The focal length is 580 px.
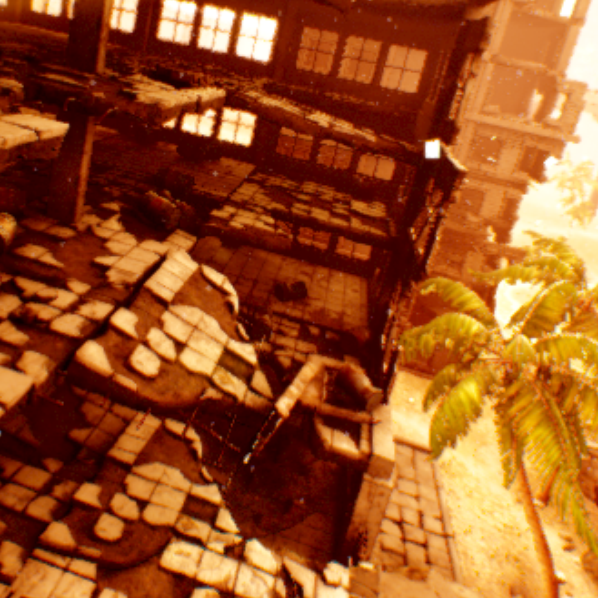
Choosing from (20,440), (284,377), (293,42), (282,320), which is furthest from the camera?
(293,42)

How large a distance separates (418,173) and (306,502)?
8.40m

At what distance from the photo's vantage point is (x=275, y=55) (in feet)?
61.0

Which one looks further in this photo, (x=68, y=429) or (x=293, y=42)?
(x=293, y=42)

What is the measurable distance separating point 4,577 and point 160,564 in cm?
210

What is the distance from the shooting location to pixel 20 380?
21.5 feet

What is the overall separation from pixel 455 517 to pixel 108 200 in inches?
808

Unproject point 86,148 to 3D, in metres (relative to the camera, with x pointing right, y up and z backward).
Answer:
(-4.09, 2.88, -10.44)

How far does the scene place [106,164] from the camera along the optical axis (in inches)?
610

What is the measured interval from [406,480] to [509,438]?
816cm

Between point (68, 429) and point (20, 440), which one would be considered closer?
point (20, 440)

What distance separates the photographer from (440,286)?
72.6ft

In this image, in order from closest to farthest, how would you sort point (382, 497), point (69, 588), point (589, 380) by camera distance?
point (69, 588) → point (382, 497) → point (589, 380)

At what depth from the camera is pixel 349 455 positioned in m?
12.5

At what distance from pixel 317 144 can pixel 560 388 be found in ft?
37.6

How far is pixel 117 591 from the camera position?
8411mm

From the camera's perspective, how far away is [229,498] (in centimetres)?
1418

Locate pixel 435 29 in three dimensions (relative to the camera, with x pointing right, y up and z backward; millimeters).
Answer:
(4290, 8511, -17763)

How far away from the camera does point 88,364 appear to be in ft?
24.1

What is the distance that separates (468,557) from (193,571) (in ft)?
60.9

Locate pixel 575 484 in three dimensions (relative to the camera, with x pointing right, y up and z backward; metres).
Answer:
(7.63, -4.95, -19.00)

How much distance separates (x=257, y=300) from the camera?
1727 cm

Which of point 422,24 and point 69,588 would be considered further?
point 422,24
